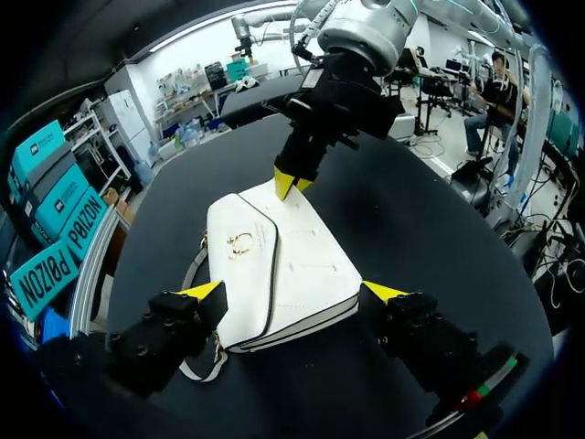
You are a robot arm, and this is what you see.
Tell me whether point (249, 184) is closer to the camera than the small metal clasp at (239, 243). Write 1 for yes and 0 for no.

0

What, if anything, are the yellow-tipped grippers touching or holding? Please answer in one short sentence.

The yellow-tipped grippers are at the edges of a white handbag.

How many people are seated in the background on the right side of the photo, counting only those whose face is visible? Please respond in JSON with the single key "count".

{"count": 1}

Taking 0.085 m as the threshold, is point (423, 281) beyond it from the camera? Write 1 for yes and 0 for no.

1

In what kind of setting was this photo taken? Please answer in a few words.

A laboratory or workshop

